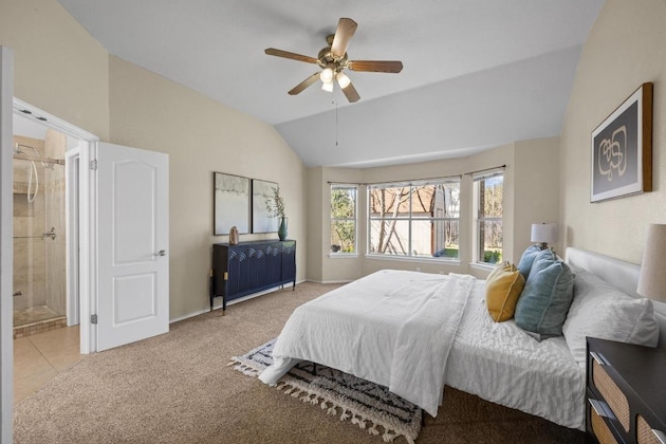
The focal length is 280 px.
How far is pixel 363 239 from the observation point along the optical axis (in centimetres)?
583

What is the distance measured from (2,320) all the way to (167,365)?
1.54 m

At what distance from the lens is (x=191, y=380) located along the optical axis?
2219 millimetres

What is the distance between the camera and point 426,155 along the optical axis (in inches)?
186

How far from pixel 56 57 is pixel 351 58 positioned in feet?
8.36

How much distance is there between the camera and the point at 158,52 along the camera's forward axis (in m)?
2.82

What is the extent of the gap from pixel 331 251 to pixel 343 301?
3545mm

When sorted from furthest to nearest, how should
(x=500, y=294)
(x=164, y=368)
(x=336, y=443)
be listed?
1. (x=164, y=368)
2. (x=500, y=294)
3. (x=336, y=443)

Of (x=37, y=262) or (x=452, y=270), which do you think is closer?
(x=37, y=262)

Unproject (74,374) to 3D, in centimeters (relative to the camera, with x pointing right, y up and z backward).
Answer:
(-211, -124, -227)

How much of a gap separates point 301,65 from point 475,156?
323 cm

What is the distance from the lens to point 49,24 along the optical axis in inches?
83.4

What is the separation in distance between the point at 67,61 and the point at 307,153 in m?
3.50

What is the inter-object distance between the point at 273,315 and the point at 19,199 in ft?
11.6

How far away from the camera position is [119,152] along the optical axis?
9.14 ft

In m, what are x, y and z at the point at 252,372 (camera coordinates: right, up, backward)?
(-0.67, -1.25, -2.32)

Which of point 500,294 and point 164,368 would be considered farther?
point 164,368

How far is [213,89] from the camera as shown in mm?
3583

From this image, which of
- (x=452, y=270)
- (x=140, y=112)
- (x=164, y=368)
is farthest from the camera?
(x=452, y=270)

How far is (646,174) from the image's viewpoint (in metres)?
1.58

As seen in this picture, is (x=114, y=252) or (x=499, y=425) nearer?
(x=499, y=425)

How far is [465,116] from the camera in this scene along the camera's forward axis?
377cm

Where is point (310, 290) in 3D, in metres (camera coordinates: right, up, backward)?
(-0.41, -1.22, -5.00)
